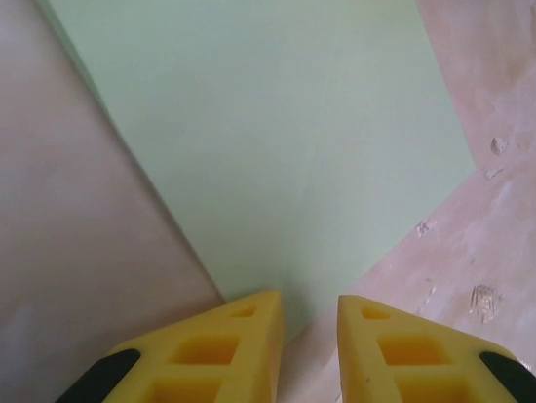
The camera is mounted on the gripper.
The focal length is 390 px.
offset to the pale mint-green paper @ column 260, row 66, gripper frame: Left 12mm, up 54mm, forward 25mm
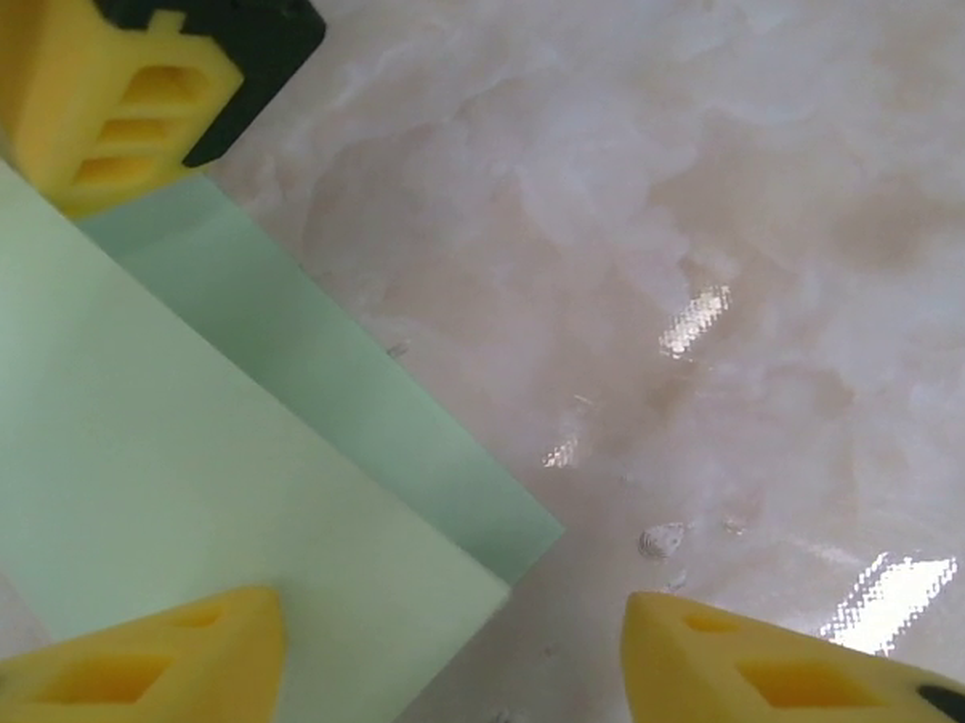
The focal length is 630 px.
offset to the pale mint-green paper @ column 132, row 480, gripper frame: Left 50mm, up 16mm, forward 12mm
